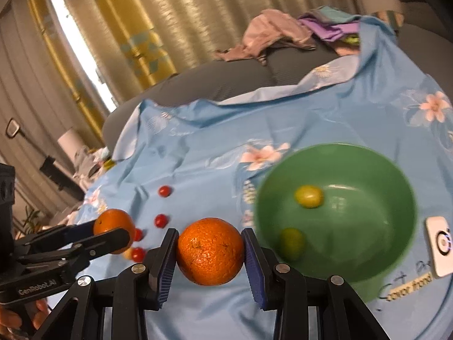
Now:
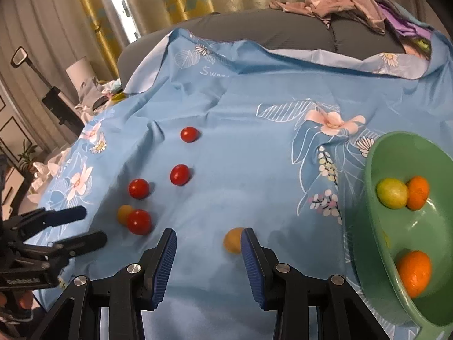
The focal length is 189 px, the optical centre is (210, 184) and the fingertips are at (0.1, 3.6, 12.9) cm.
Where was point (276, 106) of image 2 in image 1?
[220, 157]
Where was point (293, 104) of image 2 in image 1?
[233, 151]
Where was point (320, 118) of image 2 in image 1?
[251, 157]
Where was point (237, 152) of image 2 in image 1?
[197, 198]
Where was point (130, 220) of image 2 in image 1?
[132, 254]
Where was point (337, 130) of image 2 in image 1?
[262, 163]
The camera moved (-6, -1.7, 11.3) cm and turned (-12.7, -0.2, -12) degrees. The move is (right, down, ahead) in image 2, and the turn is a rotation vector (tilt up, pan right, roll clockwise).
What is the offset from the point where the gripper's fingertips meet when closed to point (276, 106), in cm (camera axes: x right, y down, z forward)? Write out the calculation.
In image 1: (220, 157)
Lens distortion: too large to triangulate
Estimated depth ~ 26.3 cm
Right of the camera ~ 10.4 cm
Down from the camera ~ -12.2 cm
From the fingertips = (right, down, depth) - fingertips = (10.4, -12.2, 26.3) - (0.1, 3.6, 12.9) = (10.3, -15.8, 13.4) cm
Between the fingers? no
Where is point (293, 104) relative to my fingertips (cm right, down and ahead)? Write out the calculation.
In image 1: (233, 151)
Lens distortion: too large to triangulate
Estimated depth ~ 25.5 cm
Right of the camera ~ 13.0 cm
Down from the camera ~ -12.5 cm
From the fingertips = (right, down, depth) - fingertips = (13.0, -12.5, 25.5) - (0.1, 3.6, 12.9) = (12.9, -16.1, 12.6) cm
Between the fingers? no
